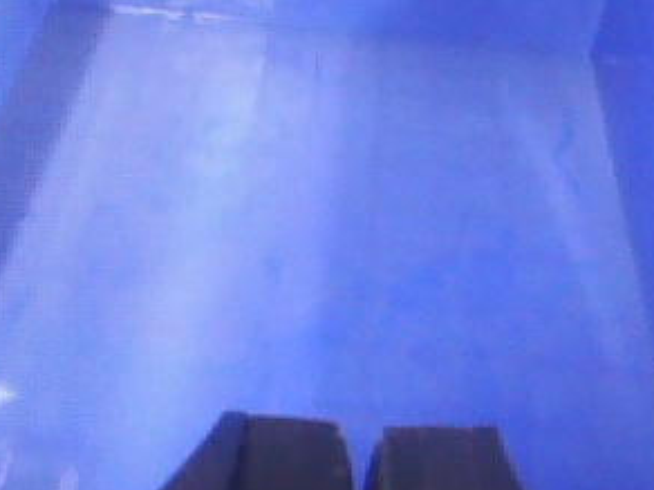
What distance separates the blue bin at column 319, row 240 from the camera?
[1] 0.498m
[2] 3.952m
[3] 0.994m
[4] 1.982m
1

Range to the spot at column 110, row 27?
[1] 1.191m
[2] 2.333m
[3] 0.608m
3

distance camera the spot at column 79, row 21
[1] 0.608m
[2] 0.925m
1

Measure how far the spot at column 599, row 3 and the blue bin at column 319, row 240 are from each other.
[1] 0.228m
[2] 0.448m
1

Where along the depth axis is the spot at column 511, row 159, counting from the camera?
[1] 0.261m
[2] 0.802m
[3] 0.380m
[4] 0.552m
4

Please report how much more distance separates the camera from the spot at column 460, row 16 than from the spot at column 243, row 204.
[1] 0.104m
[2] 0.057m
1

